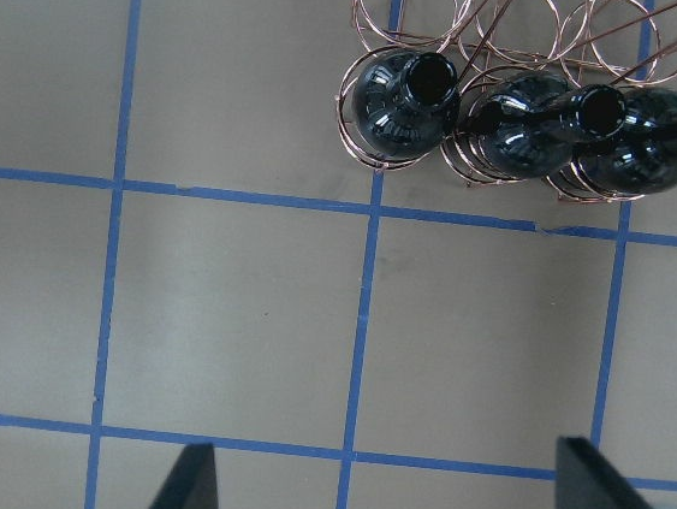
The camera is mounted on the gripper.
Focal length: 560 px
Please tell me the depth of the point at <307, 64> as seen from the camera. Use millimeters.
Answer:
Its depth is about 518 mm.
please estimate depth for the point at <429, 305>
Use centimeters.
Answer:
Maybe 53.3 cm.
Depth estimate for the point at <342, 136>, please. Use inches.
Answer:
I'd estimate 20.4 in.
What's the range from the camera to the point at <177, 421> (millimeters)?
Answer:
The point at <177, 421> sits about 543 mm away.
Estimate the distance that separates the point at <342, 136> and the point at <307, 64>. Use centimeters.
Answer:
I get 7.5 cm.
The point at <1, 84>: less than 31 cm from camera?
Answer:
no
